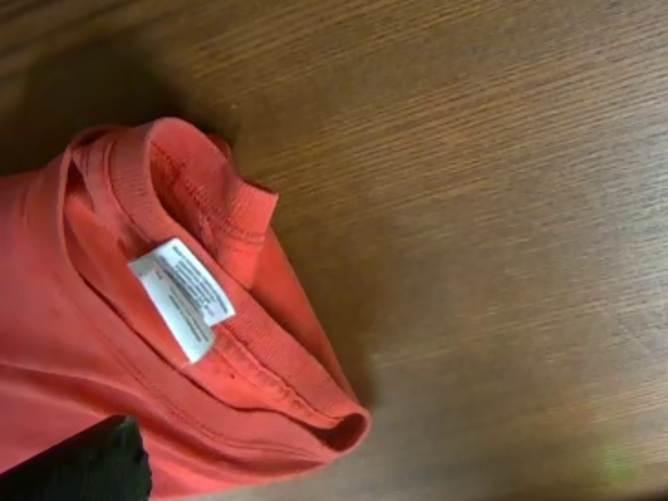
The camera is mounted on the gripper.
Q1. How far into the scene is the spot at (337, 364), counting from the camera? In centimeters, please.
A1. ~26.6 cm

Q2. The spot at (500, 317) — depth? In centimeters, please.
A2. ~26.2 cm

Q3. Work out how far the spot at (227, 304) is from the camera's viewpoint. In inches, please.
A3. ~8.8 in

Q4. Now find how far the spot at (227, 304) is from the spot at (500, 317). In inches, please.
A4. ~4.7 in

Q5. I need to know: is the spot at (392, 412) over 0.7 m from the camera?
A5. No

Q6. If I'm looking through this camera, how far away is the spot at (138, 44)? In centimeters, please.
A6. ~23.7 cm

